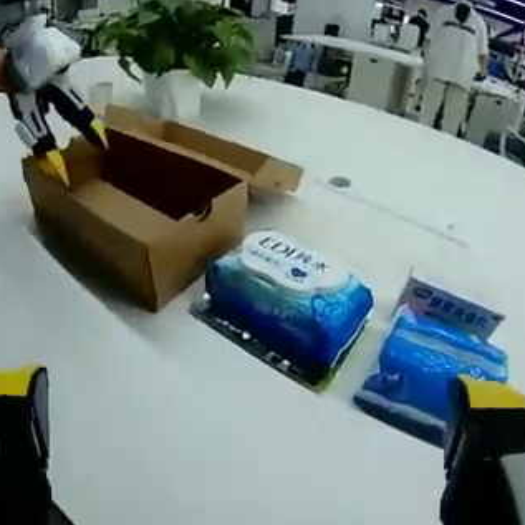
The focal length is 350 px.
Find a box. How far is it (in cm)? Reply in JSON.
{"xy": [149, 211], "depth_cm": 48.4}
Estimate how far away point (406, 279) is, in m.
0.40
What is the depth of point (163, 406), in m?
0.25
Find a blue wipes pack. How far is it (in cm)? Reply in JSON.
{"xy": [274, 288], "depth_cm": 29.6}
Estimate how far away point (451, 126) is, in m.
2.46
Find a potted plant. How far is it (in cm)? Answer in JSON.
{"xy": [186, 42], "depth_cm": 69.4}
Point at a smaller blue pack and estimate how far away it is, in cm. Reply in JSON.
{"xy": [406, 393], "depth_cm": 23.6}
